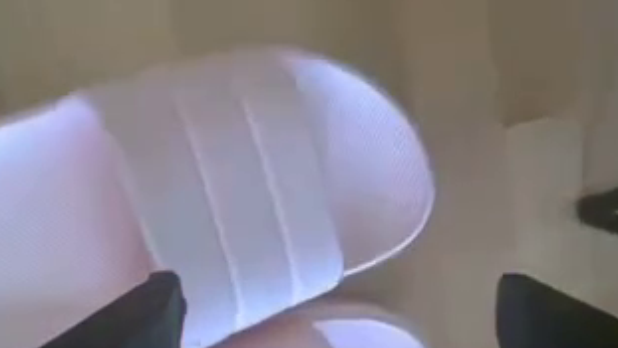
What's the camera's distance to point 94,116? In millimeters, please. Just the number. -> 211
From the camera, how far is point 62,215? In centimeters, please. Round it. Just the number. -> 23
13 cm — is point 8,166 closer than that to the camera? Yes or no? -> No
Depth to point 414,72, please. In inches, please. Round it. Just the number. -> 12
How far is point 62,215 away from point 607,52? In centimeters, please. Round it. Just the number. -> 27
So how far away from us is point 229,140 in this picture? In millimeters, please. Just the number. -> 218
